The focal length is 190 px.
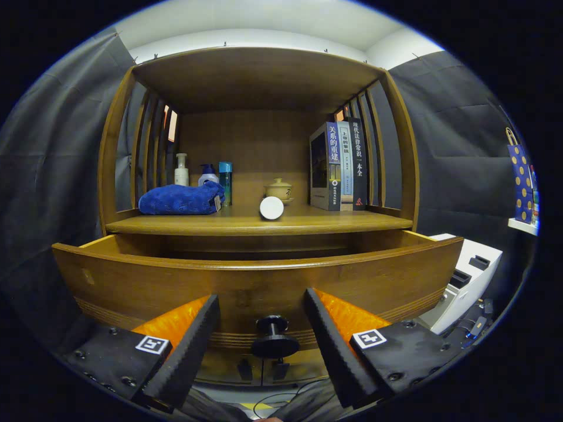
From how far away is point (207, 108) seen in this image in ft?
1.793

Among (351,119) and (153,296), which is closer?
(153,296)

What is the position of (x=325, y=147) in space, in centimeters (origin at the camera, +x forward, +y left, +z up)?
(46.0, -11.6, 18.6)

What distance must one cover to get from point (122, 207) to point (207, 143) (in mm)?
719

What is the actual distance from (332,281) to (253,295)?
0.234ft

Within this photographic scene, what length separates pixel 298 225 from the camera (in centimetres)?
28.6

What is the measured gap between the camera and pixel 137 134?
309 mm

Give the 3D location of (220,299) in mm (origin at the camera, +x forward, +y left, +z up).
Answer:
(143, 51, -88)

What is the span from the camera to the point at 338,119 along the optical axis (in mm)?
614

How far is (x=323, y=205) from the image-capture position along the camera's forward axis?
50.1 cm

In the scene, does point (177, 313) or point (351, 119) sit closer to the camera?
point (177, 313)

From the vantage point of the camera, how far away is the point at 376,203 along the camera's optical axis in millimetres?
450

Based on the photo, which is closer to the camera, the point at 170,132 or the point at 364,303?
the point at 364,303

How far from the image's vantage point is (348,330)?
0.271ft

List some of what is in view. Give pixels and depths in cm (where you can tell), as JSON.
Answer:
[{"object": "white machine", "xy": [472, 285]}, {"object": "wooden drawer", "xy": [254, 281], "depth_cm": 14.6}, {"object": "blue dotted bag", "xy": [521, 175]}, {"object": "small lidded ceramic pot", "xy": [279, 189], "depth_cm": 54.5}, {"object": "folded blue towel", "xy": [182, 199], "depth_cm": 35.9}, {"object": "countertop", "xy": [336, 221], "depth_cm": 31.9}]

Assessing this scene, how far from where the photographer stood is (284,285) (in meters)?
0.150

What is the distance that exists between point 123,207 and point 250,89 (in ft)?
3.168

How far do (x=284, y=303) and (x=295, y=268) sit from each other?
40 millimetres
